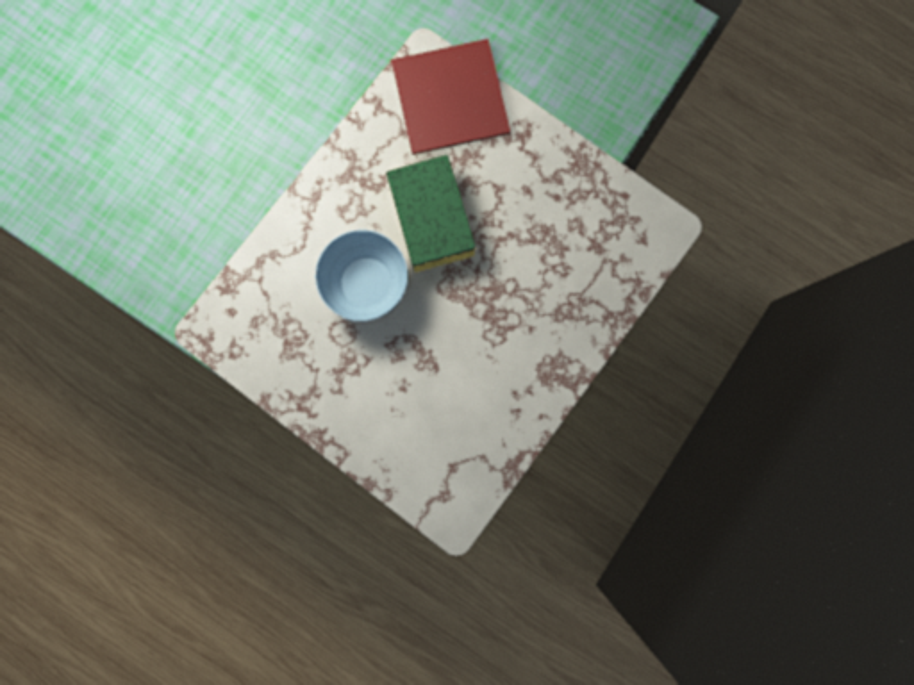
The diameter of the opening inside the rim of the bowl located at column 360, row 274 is 9 cm.
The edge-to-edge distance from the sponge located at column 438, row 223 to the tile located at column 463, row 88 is 2 cm.
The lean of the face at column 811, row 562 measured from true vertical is 0 deg.
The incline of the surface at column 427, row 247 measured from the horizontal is 0 deg.
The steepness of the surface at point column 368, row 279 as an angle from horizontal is 0 deg.
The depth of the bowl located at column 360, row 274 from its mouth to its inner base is 4 cm.
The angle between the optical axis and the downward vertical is 7 deg.
